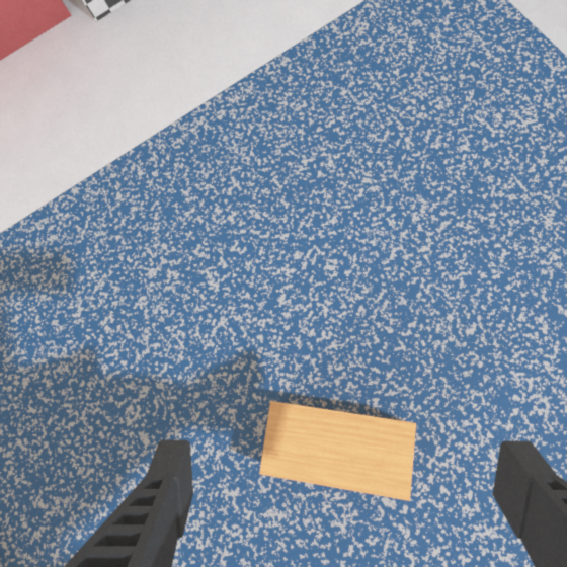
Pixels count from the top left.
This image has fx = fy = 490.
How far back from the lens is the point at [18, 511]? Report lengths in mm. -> 300 mm
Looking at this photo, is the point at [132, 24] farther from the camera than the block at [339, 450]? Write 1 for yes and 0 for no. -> 1
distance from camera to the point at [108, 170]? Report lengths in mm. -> 354 mm
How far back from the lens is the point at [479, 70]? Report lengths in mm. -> 335 mm
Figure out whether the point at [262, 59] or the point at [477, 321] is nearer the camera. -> the point at [477, 321]
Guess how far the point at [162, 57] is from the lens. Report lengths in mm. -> 1262 mm
